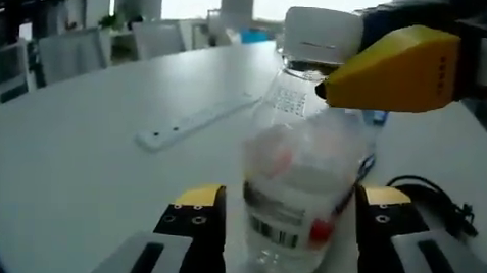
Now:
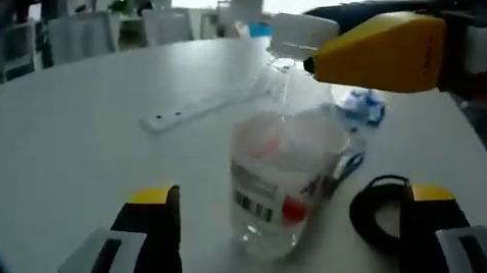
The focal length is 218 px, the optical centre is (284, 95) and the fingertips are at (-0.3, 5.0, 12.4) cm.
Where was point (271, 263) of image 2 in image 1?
out of view
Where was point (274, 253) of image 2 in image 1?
out of view
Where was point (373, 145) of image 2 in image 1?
[381, 145]
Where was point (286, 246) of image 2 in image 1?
[310, 264]
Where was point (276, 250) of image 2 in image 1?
[300, 270]
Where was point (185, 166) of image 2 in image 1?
[188, 185]
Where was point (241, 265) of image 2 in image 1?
out of view
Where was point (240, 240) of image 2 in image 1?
[257, 263]
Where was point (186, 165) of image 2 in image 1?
[189, 184]
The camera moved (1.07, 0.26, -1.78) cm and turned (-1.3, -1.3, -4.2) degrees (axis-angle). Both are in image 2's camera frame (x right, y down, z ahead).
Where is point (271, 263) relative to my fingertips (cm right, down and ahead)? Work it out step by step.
Match in image 1: out of view, so can't triangulate
Depth by eye ≈ 13.8 cm
Right of the camera ≈ -1.1 cm
Down from the camera ≈ 13.7 cm
From the fingertips = (right, down, depth) − fingertips = (-1.1, 13.7, 13.8) − (-0.3, 5.0, 12.4) = (-0.8, 8.7, 1.4) cm
Would closing now pinch that exact spot? no
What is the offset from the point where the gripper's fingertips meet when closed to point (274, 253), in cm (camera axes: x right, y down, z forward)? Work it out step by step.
Match in image 1: out of view, so can't triangulate
Depth by eye ≈ 14.3 cm
Right of the camera ≈ -0.8 cm
Down from the camera ≈ 12.9 cm
From the fingertips = (right, down, depth) − fingertips = (-0.8, 12.9, 14.3) − (-0.3, 5.0, 12.4) = (-0.5, 7.9, 1.9) cm
Would closing now pinch that exact spot? no
